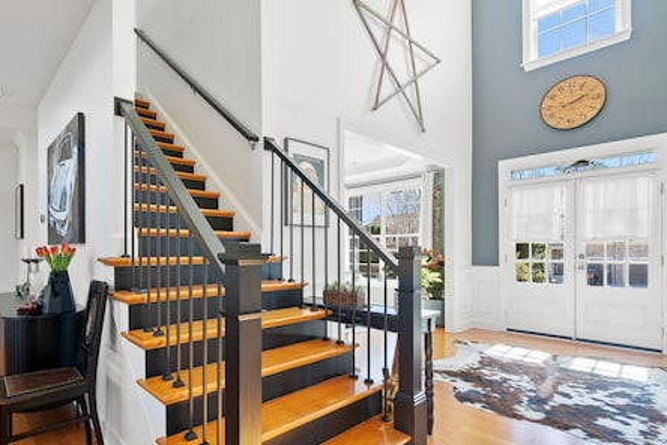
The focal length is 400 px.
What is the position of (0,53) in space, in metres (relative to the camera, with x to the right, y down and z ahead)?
(-2.64, -1.33, 2.93)

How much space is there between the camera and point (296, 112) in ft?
11.1

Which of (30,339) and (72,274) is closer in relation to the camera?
(30,339)

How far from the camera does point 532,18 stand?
5.77 m

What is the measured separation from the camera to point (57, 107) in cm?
326

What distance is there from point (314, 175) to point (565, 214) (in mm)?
3472

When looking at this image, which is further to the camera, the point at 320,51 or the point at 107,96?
the point at 320,51

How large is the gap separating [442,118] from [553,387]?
3.35 metres

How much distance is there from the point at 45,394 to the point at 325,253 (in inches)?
87.1

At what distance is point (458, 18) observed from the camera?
5.85 metres

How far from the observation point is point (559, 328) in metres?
5.21

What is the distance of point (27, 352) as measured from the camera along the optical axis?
2295mm

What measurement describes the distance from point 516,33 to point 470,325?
396cm

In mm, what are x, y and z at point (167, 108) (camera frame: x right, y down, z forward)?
(-1829, -1225, 4228)

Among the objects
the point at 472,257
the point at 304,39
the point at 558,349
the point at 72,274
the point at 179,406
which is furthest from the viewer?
the point at 472,257

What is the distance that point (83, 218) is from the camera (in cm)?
258

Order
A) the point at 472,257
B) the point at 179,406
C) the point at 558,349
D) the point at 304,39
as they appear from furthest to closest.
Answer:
the point at 472,257 → the point at 558,349 → the point at 304,39 → the point at 179,406

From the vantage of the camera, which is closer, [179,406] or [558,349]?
[179,406]

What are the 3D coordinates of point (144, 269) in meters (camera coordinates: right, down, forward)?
(-1.08, 0.27, 2.13)

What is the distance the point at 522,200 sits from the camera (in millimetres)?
5584

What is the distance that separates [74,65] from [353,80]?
2.40m

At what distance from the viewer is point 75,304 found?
8.50ft

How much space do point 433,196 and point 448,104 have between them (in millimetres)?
1308
